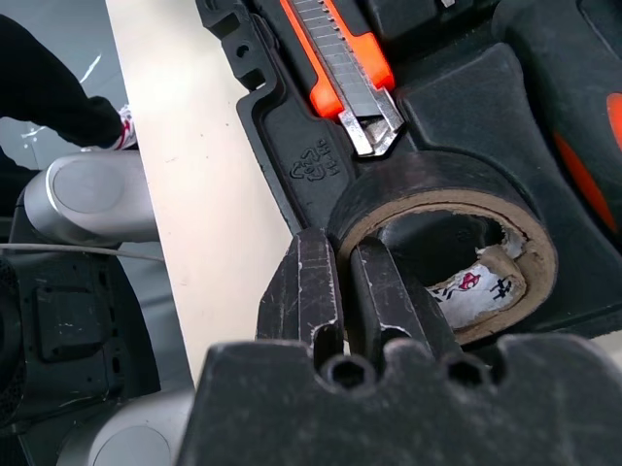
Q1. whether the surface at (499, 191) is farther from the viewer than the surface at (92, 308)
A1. No

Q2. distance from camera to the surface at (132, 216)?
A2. Approx. 361 millimetres

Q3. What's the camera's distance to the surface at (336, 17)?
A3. Approx. 139 millimetres

